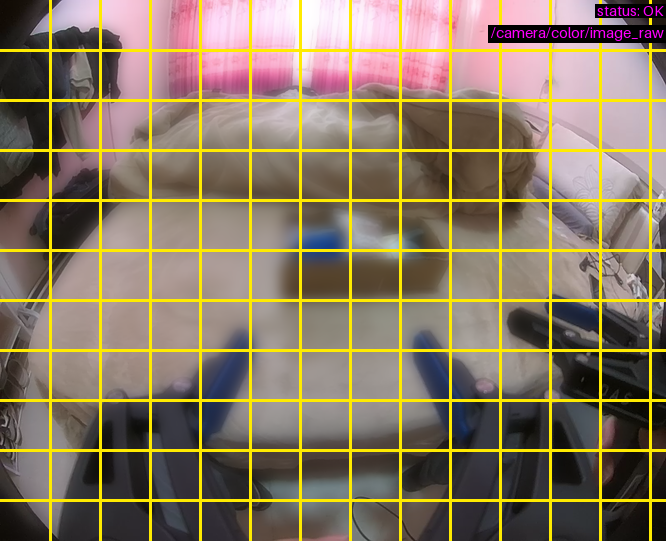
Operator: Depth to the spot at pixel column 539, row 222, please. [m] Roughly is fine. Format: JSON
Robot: {"estimate_m": 0.75}
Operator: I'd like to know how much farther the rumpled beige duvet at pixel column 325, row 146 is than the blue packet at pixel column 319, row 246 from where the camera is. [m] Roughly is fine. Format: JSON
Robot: {"estimate_m": 0.17}
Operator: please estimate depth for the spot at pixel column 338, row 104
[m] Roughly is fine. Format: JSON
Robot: {"estimate_m": 0.66}
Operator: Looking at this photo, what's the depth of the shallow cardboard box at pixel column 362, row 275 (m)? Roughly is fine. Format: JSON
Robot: {"estimate_m": 0.36}
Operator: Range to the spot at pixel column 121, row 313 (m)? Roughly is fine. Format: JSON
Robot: {"estimate_m": 0.29}
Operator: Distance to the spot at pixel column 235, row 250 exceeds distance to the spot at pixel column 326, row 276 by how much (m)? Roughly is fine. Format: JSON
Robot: {"estimate_m": 0.08}
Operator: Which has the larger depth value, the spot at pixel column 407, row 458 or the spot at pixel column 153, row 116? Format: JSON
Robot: {"estimate": "spot at pixel column 407, row 458"}
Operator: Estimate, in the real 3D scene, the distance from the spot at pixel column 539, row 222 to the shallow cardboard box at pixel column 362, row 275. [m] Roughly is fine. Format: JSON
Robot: {"estimate_m": 0.90}
